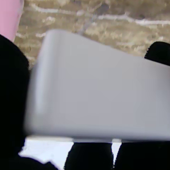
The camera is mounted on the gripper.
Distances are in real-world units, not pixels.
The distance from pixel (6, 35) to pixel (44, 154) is 462 mm.
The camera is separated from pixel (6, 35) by 258 mm.
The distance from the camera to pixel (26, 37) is 421 mm.
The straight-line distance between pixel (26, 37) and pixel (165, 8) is 283 mm.
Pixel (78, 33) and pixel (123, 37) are 84 mm apart.
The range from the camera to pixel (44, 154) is 628 mm.
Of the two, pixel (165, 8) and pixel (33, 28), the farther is pixel (33, 28).
